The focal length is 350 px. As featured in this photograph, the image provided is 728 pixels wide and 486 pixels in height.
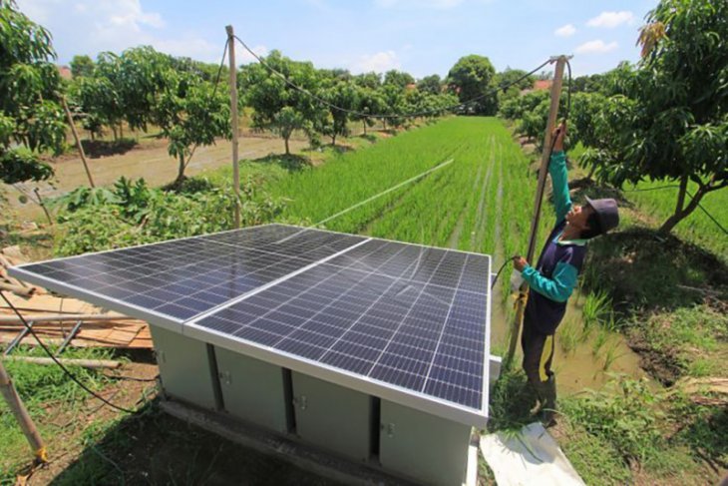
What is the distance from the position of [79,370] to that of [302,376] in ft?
8.90

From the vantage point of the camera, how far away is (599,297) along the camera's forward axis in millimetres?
5125

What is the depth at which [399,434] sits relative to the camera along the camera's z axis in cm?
221

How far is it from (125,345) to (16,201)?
8779 mm

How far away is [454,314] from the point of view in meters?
2.44

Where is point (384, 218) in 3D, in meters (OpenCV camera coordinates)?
(0.48, -0.59, 8.18)

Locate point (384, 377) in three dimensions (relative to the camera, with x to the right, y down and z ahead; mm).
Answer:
(102, 673, 1725)

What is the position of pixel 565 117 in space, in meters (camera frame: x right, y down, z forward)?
(1.54, -0.96, 2.63)

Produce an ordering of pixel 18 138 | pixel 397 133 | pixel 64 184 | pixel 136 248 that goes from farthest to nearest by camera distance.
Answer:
pixel 397 133 → pixel 64 184 → pixel 18 138 → pixel 136 248

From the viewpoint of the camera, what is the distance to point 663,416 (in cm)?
321

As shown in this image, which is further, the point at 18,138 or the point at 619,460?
the point at 18,138

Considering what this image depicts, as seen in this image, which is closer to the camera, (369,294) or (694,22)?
(369,294)

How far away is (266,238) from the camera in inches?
165

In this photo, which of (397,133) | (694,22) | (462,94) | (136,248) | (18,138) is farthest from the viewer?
(462,94)

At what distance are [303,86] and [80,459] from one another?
48.9 ft

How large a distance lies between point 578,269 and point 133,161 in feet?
60.5

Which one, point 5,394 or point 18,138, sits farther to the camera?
point 18,138

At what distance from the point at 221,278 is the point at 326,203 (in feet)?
18.8

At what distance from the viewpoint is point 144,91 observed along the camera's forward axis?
859cm

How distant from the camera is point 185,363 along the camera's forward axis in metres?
2.88

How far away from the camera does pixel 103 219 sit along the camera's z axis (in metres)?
5.66

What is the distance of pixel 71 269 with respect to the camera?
8.90 feet

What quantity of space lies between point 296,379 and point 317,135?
52.6 feet
